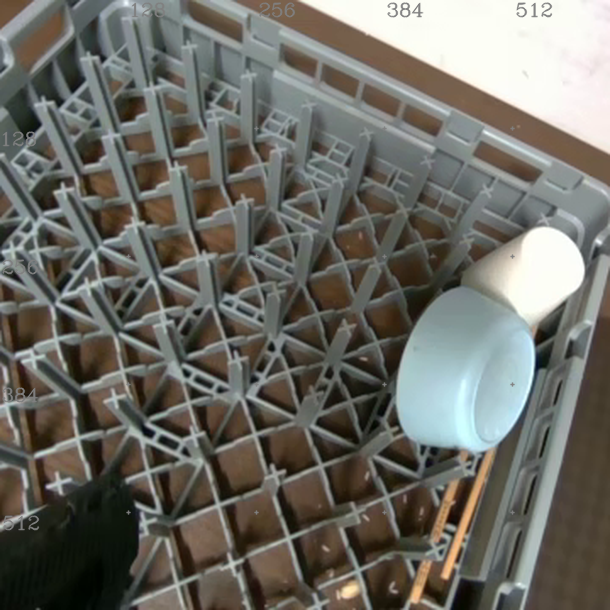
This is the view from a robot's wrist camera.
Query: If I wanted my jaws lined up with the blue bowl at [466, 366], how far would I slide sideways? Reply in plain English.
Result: 2.2 inches right, approximately.
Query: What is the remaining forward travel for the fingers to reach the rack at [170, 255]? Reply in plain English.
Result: I'd say 14.2 inches.
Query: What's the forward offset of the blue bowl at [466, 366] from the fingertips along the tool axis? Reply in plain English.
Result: The blue bowl at [466, 366]: 8.8 inches.
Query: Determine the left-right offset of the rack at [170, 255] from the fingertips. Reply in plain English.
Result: About 6.8 inches left, I think.
